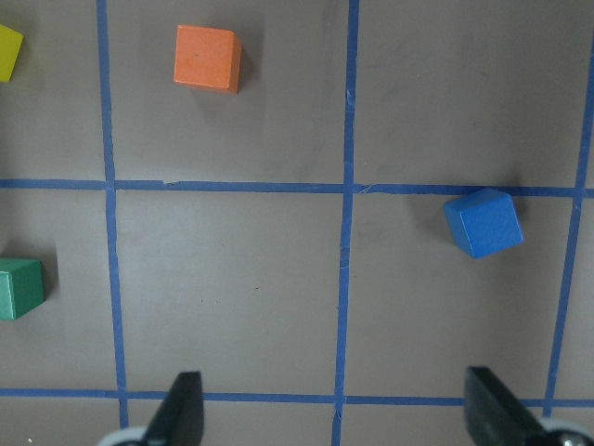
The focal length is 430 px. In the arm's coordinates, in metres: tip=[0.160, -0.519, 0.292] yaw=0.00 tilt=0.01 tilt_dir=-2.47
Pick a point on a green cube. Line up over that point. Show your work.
Green cube: pixel (21, 285)
Where the gripper would land: (314, 244)
Gap right in the image ≈ -0.293 m
Gap up in the image ≈ -0.029 m
Image right, in the arm's axes = (cos(yaw), sin(yaw)) = (cos(0.00), sin(0.00)) = (1.000, 0.000)
Image up, in the arm's axes = (-sin(yaw), cos(yaw)) = (0.000, 1.000)
Move = gap right · image right + gap up · image up = -0.293 · (1.000, 0.000) + (-0.029) · (0.000, 1.000) = (-0.293, -0.029) m
Goal = tip + move = (0.160, -0.519) + (-0.293, -0.029) = (-0.133, -0.548) m
Distance to move = √((-0.293)² + (-0.029)²) = 0.294 m
Already lined up (within 0.02 m)? 0.294 ≥ 0.02, so no
